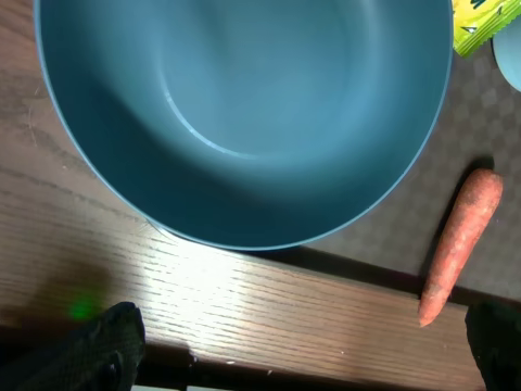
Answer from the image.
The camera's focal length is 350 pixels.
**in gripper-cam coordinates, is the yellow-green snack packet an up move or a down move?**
Up

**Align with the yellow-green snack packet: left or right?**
Right

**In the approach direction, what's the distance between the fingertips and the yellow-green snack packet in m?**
~0.157 m

